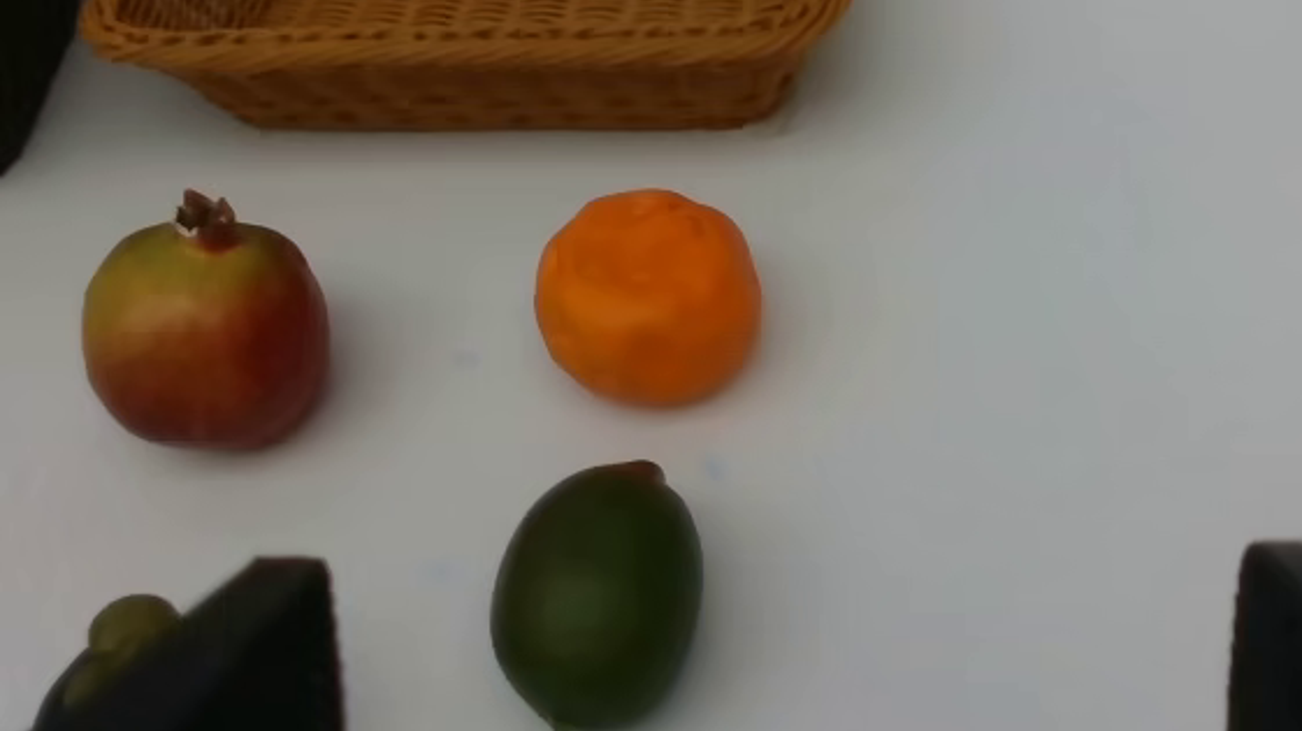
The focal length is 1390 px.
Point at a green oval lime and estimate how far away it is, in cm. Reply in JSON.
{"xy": [599, 597], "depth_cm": 36.2}
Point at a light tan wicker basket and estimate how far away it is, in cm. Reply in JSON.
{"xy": [488, 84], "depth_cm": 53.0}
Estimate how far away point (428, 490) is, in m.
0.455
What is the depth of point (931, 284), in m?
0.491
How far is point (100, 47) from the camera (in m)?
0.523
